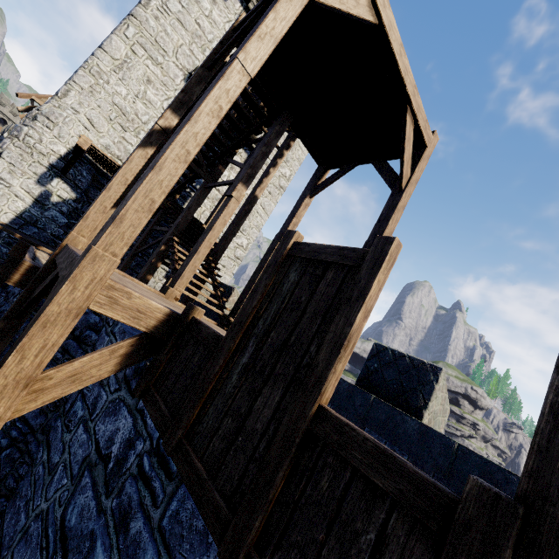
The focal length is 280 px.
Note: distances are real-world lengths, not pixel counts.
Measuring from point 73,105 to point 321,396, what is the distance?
506 inches

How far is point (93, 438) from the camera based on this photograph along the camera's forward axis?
3.28 metres

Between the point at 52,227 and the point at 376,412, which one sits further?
the point at 52,227

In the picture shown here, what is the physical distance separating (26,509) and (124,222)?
377cm

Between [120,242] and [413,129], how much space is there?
6.07 meters

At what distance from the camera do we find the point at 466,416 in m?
70.9

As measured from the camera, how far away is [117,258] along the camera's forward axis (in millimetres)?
2721

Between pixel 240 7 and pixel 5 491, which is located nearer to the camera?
pixel 5 491

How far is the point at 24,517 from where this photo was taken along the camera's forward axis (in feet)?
11.0

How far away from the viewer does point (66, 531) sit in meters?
2.69

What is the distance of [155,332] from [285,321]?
1.64 meters

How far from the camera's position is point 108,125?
10555mm

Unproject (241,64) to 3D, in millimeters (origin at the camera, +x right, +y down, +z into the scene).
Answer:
(-429, -2430, 3154)

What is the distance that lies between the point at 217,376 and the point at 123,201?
6.59ft

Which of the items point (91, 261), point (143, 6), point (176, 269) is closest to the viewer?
point (91, 261)

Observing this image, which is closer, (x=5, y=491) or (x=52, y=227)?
(x=5, y=491)

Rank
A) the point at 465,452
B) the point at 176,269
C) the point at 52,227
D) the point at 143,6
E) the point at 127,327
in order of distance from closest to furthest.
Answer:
the point at 465,452
the point at 127,327
the point at 176,269
the point at 52,227
the point at 143,6

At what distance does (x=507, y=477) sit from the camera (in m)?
3.50

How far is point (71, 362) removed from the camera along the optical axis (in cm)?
270

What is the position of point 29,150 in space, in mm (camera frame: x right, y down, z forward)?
(-8156, -4199, 9109)

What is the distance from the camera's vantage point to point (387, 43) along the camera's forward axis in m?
4.72

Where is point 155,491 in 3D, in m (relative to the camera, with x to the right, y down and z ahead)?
(-0.99, 1.70, 2.24)

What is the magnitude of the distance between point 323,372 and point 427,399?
12.9 ft
